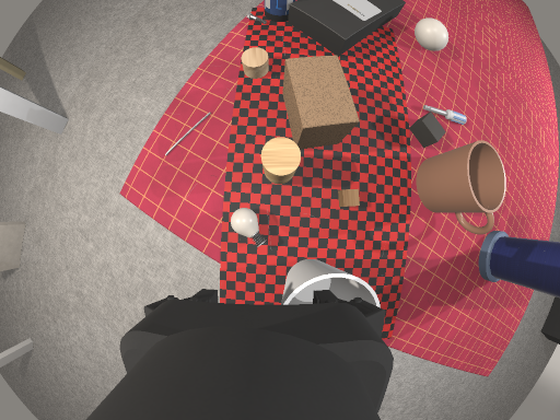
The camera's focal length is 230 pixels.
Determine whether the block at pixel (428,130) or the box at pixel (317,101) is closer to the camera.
The box
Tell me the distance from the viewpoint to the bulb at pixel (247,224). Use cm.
23.8 centimeters
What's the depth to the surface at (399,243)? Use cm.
27.2 centimeters
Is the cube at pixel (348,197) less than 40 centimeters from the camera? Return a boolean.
True
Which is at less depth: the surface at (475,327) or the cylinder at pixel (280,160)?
The cylinder at pixel (280,160)
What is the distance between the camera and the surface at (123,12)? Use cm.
92.5 centimeters
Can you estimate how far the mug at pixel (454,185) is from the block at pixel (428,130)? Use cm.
8.8 centimeters
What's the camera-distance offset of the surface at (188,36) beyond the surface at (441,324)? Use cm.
66.3 centimeters
